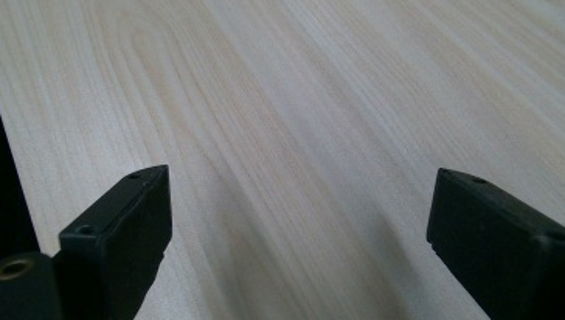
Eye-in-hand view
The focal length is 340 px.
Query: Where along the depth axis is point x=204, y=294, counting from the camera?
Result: Roughly 12.1 centimeters
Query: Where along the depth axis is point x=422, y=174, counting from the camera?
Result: Roughly 13.3 centimeters
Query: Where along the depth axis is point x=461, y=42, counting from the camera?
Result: Roughly 15.1 centimeters
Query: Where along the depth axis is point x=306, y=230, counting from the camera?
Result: Roughly 12.7 centimeters
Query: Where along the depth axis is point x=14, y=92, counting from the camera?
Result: Roughly 14.8 centimeters
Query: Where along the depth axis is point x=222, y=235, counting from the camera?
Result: Roughly 12.7 centimeters
